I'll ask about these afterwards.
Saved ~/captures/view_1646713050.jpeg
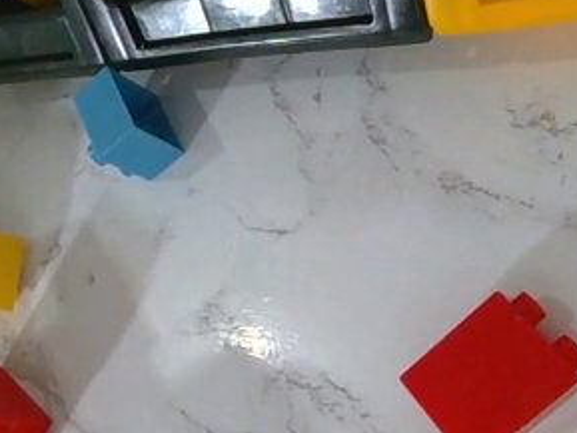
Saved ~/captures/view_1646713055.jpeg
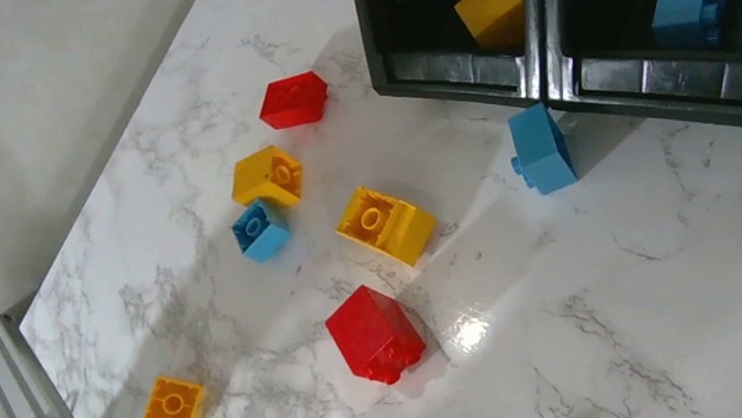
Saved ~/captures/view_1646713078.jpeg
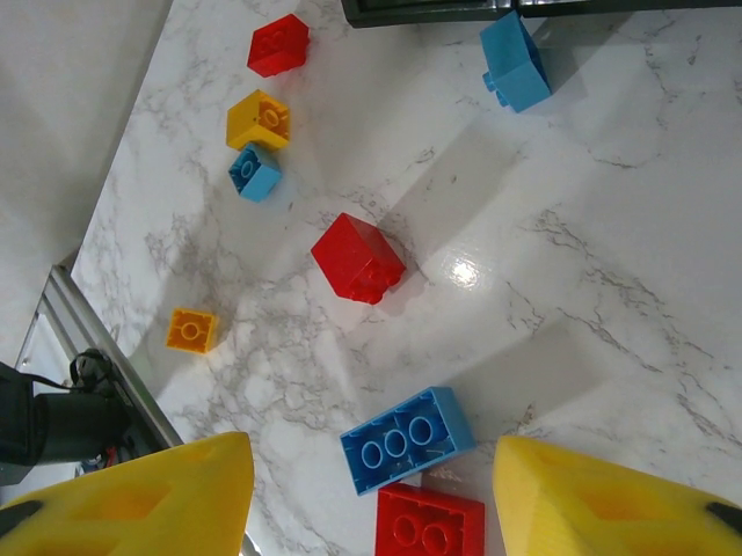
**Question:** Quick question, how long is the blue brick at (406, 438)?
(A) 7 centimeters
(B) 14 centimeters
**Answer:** (A)

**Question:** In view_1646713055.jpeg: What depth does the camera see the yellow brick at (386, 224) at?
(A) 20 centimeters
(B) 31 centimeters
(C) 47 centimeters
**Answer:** (B)

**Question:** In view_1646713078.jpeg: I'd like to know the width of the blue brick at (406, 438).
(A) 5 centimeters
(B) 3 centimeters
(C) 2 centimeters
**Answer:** (B)

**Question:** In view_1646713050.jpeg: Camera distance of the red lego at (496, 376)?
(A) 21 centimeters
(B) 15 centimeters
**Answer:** (A)

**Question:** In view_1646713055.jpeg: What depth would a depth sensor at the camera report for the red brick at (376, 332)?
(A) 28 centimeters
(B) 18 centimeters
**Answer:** (A)

